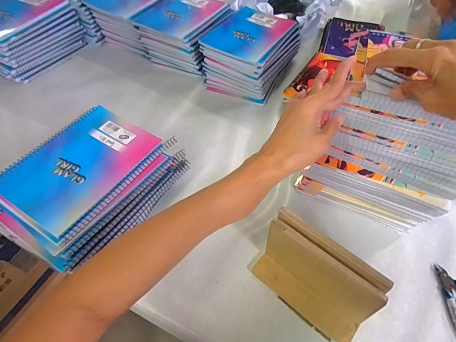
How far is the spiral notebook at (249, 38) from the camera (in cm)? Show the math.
Opposite edges: (199, 42), (299, 27)
Real size ≈ 23.2 cm
Size in pixels = √((299 − 199)² + (42 − 27)²) = 101 px
Focal length ≈ 290 px
Distance from the camera = focal length × real size ÷ size in pixels = 290 × 23.2 ÷ 101 = 66.6 cm
